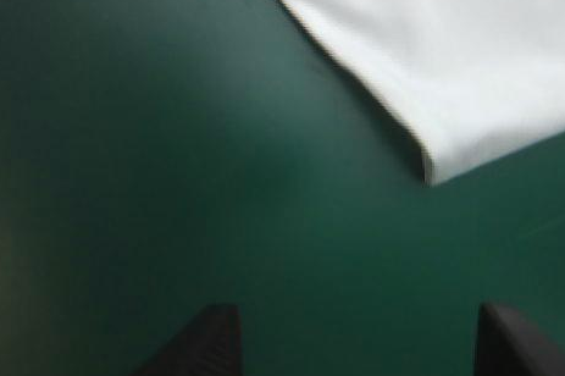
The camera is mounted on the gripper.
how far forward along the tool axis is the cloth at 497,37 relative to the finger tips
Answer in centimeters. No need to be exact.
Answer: 13cm
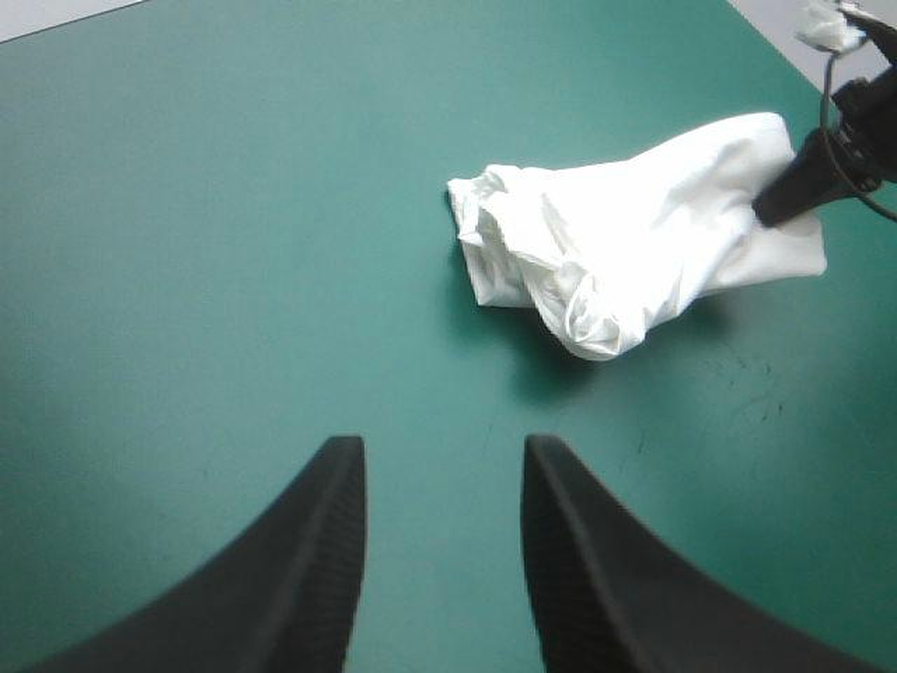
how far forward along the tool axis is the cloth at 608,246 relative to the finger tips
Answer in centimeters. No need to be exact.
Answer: 36cm
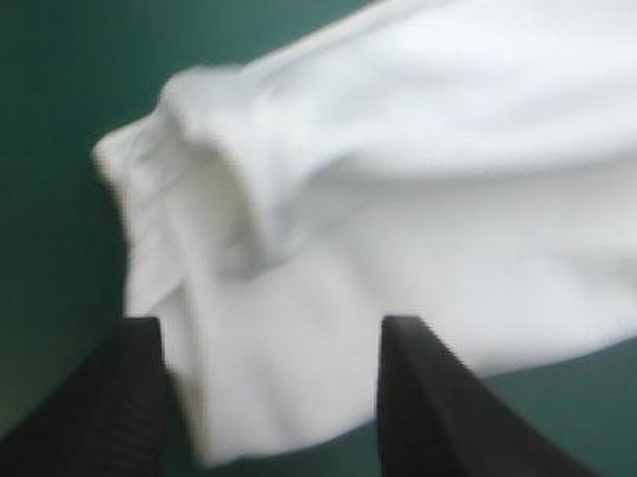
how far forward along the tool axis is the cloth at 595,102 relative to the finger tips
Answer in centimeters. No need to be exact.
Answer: 13cm
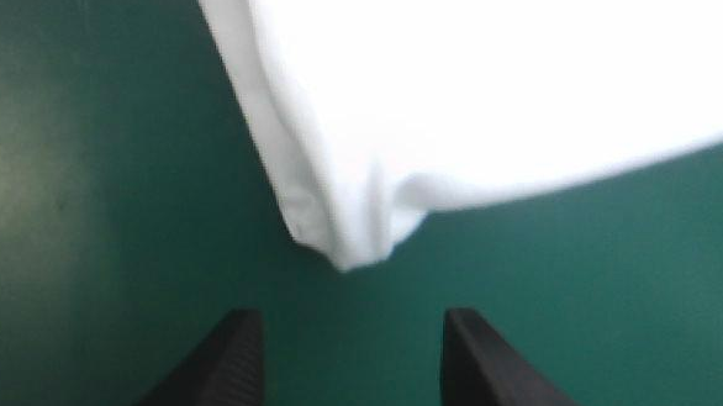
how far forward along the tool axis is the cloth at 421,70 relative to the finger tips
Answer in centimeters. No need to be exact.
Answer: 4cm
